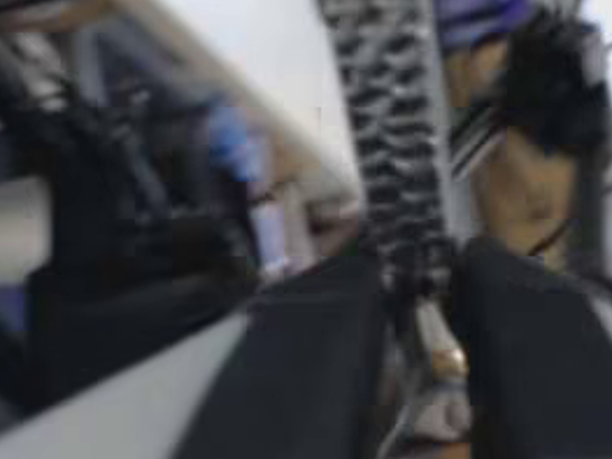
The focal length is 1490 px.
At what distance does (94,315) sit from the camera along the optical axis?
77.0cm

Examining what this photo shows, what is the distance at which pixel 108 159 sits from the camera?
82.7 cm

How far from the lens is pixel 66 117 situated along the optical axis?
32.20 inches

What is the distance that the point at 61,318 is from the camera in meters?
0.772

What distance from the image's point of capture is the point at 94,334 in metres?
0.763

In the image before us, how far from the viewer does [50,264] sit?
0.782 meters
